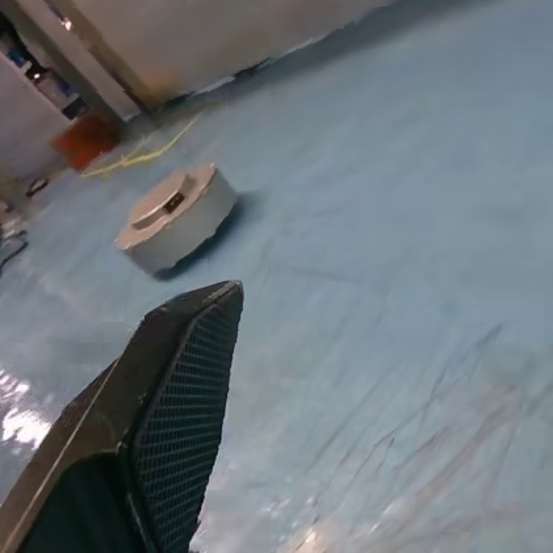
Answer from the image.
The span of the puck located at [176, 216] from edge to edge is 3.3 in.
